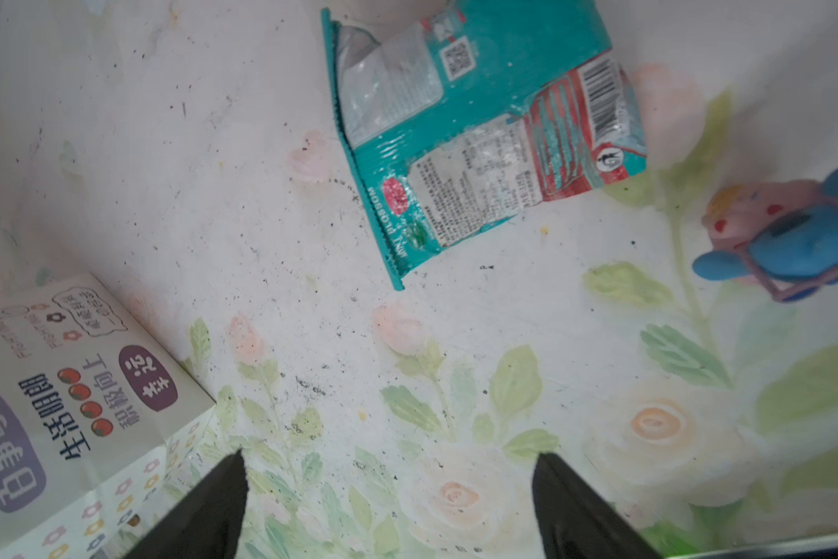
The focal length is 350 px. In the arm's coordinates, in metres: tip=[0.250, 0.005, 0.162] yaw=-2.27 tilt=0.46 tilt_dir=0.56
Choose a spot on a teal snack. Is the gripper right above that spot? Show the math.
Teal snack: at (474, 122)
Going straight down, the gripper lands at: (486, 281)
Gap right in the image ≈ -0.006 m
Gap up in the image ≈ 0.086 m
Image right, in the arm's axes = (cos(yaw), sin(yaw)) = (cos(-2.27), sin(-2.27)) = (-0.644, -0.765)
Image up, in the arm's axes = (-sin(yaw), cos(yaw)) = (0.765, -0.644)
Move = gap right × image right + gap up × image up = -0.006 × (-0.644, -0.765) + 0.086 × (0.765, -0.644) = (0.070, -0.051) m
Goal = tip + move = (0.250, 0.005) + (0.070, -0.051) = (0.320, -0.046) m
Length of the move = √(0.070² + (-0.051)²) = 0.087 m
Lined up (within 0.02 m)? 0.087 ≥ 0.02, so no
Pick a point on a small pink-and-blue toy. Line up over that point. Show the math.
Small pink-and-blue toy: at (792, 232)
Going straight down, the gripper lands at: (486, 281)
Gap right in the image ≈ 0.101 m
Gap up in the image ≈ 0.054 m
Image right, in the arm's axes = (cos(yaw), sin(yaw)) = (cos(-2.27), sin(-2.27)) = (-0.644, -0.765)
Image up, in the arm's axes = (-sin(yaw), cos(yaw)) = (0.765, -0.644)
Move = gap right × image right + gap up × image up = 0.101 × (-0.644, -0.765) + 0.054 × (0.765, -0.644) = (-0.024, -0.112) m
Goal = tip + move = (0.250, 0.005) + (-0.024, -0.112) = (0.226, -0.107) m
Length of the move = √((-0.024)² + (-0.112)²) = 0.115 m
Lined up to begin with (within 0.02 m)? 0.115 ≥ 0.02, so no
